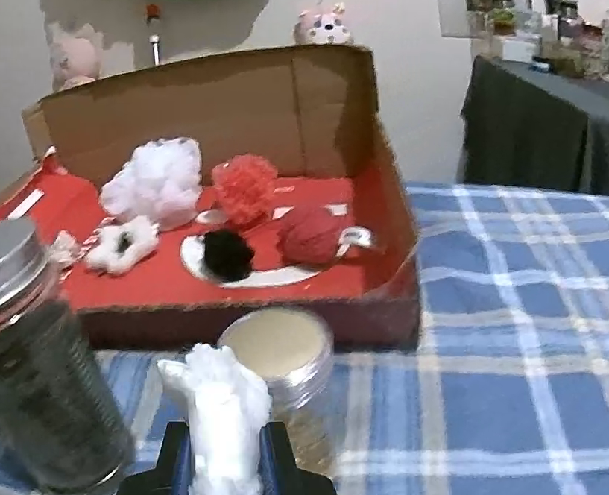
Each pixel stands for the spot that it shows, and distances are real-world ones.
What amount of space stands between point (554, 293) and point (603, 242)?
0.106 m

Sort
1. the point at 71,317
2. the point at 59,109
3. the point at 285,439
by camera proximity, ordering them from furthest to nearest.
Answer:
the point at 59,109
the point at 71,317
the point at 285,439

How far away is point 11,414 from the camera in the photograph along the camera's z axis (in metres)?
0.140

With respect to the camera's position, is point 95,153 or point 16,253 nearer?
point 16,253

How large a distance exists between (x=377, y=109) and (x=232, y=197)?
0.514 feet

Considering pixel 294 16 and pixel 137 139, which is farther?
pixel 294 16

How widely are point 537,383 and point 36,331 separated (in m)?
0.243

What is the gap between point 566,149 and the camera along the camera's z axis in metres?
0.708

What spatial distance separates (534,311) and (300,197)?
242 millimetres

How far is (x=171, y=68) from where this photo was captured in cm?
42.5

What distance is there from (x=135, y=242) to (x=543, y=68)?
1100 millimetres

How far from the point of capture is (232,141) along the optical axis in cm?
46.2

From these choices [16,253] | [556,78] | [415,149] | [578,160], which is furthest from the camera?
[415,149]

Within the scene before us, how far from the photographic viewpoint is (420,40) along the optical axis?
120.9 centimetres

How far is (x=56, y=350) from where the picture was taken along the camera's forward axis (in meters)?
0.147

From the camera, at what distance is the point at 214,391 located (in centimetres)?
10.7

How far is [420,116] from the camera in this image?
132.5 cm

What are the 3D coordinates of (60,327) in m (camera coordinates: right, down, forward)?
(-0.089, 0.028, 0.150)

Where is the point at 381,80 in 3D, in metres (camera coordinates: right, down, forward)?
(0.236, -0.489, 1.280)

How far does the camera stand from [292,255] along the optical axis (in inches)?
12.88

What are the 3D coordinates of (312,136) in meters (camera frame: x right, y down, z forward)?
(0.010, -0.111, 0.453)

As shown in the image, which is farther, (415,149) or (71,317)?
(415,149)

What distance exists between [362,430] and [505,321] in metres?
0.123
